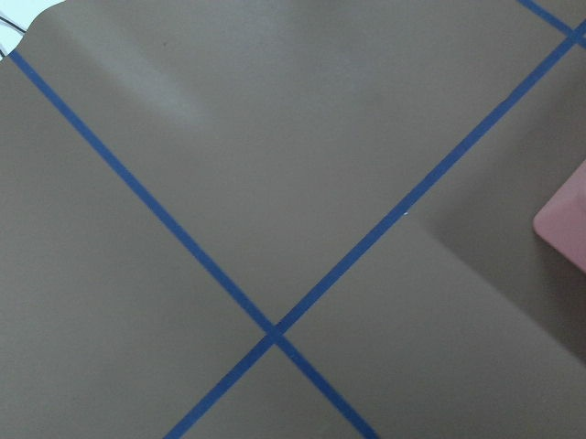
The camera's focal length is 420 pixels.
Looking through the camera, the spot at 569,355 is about 35 cm away.
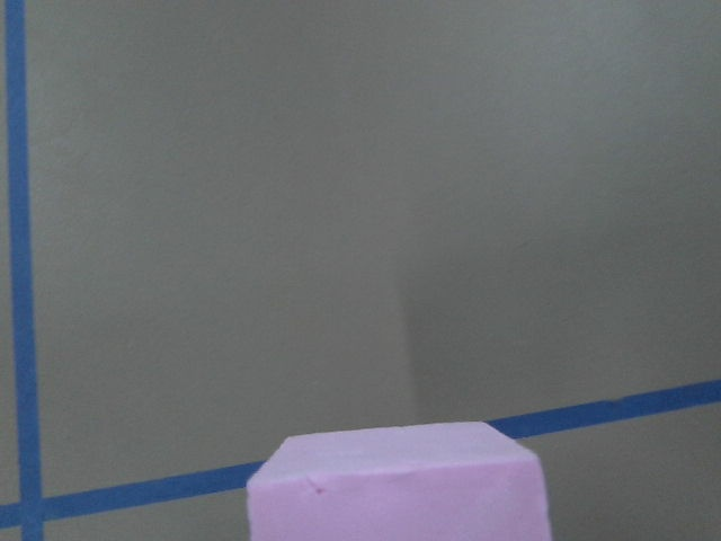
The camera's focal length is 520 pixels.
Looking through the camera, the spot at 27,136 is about 28 cm away.
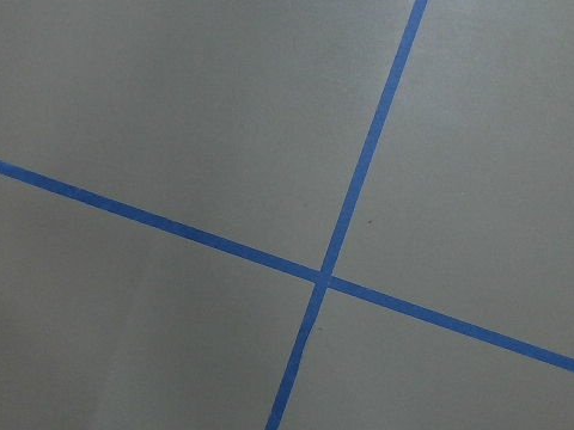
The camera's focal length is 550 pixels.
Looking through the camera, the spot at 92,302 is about 44 cm away.
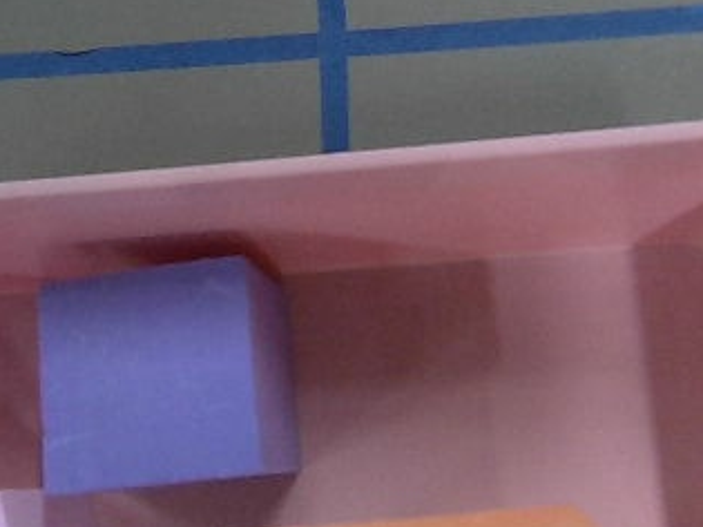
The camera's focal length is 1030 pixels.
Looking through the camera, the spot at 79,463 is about 29 cm away.
